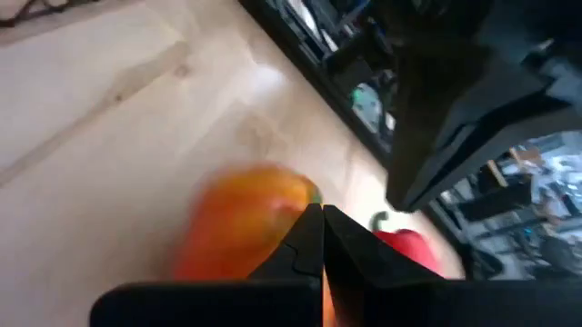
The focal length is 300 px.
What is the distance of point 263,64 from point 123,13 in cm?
13.1

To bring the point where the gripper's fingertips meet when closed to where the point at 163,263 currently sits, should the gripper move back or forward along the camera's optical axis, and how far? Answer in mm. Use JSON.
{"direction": "forward", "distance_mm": 30}

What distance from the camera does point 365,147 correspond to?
0.394 meters

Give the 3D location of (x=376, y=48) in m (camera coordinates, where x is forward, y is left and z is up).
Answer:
(0.327, -0.093, 0.130)

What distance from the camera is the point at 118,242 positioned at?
0.129 m

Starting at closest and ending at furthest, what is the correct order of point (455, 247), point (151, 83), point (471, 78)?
point (471, 78)
point (151, 83)
point (455, 247)

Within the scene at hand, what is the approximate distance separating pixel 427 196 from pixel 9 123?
0.599 feet

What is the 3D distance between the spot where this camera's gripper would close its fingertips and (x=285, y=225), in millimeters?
14

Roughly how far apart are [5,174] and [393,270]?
14.1 cm

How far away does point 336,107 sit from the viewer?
0.366 metres

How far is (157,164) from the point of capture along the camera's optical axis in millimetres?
159

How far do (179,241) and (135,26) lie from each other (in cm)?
14.3

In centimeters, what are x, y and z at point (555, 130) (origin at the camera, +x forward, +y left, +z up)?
(11.4, -10.3, 1.3)

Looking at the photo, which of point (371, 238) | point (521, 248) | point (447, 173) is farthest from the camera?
point (521, 248)

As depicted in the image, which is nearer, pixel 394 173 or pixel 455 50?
pixel 455 50

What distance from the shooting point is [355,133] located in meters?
0.387

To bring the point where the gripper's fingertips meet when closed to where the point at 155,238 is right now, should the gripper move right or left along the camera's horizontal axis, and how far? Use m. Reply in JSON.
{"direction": "left", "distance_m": 0.077}

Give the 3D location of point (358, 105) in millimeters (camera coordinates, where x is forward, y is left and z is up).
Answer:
(377, -84, 75)

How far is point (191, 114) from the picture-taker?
7.60 inches

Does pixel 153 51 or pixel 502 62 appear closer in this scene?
pixel 502 62

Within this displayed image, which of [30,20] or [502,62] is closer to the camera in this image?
[502,62]

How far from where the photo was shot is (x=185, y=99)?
194mm

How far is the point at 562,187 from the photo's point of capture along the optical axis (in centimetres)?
289.4

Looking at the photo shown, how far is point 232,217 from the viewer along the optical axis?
0.118 meters

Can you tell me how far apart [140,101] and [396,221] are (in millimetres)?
307

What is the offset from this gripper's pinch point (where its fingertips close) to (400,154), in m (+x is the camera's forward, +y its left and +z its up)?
(0.027, -0.039, 0.023)

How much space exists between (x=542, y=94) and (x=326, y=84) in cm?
25.9
